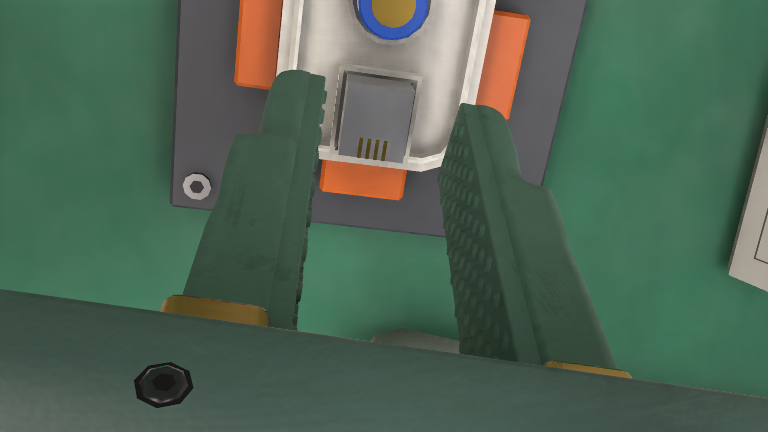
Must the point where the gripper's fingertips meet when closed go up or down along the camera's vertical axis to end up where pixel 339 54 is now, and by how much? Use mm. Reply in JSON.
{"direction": "up", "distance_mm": 22}

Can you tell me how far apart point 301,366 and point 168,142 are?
15.9 cm

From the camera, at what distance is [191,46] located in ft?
0.611

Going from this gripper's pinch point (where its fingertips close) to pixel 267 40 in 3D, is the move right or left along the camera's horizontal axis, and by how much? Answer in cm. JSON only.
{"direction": "left", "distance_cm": 3.1}

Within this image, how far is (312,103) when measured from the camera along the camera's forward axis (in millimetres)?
132

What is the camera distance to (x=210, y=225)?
9.7cm

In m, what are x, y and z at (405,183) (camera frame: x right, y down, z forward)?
(0.006, -0.010, 0.205)

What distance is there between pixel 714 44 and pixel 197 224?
16.8cm

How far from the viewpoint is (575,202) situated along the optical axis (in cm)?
22.4

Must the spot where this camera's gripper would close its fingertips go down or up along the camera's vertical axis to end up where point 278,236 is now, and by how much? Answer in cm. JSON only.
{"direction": "down", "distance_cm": 2.2}

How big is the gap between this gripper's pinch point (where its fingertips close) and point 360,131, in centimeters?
1.7

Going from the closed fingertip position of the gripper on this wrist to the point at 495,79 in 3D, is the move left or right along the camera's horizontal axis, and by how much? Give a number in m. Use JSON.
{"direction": "right", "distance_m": 0.030}

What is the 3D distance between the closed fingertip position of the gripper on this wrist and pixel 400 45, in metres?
0.033

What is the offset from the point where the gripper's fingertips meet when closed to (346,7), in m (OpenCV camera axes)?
(-0.009, -0.032, 0.018)

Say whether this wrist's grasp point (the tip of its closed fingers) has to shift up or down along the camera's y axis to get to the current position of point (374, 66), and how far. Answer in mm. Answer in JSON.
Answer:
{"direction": "up", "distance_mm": 19}

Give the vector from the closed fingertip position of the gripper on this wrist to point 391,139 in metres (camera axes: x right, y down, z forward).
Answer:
(0.002, 0.001, 0.017)

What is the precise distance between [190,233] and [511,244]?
0.449 feet

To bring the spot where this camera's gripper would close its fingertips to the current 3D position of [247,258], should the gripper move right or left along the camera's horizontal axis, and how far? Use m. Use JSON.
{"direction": "left", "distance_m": 0.018}

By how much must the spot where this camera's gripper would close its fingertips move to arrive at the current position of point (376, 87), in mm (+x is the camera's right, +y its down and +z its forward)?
(-2, -11, 12)

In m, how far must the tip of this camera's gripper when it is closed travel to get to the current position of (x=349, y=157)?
0.034
